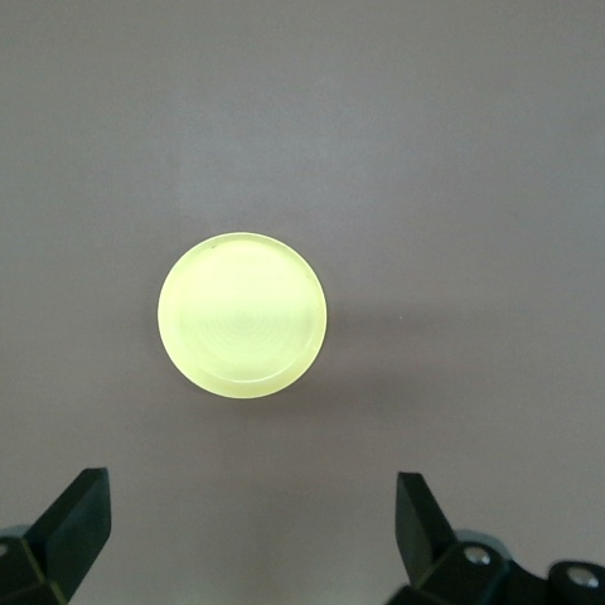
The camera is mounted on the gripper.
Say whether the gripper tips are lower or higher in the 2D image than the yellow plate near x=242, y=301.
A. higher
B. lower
B.

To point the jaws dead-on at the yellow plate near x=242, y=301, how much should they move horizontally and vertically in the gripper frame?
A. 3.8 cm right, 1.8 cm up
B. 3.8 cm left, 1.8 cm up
B.

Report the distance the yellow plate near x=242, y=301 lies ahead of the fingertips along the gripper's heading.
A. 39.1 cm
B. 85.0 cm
A.

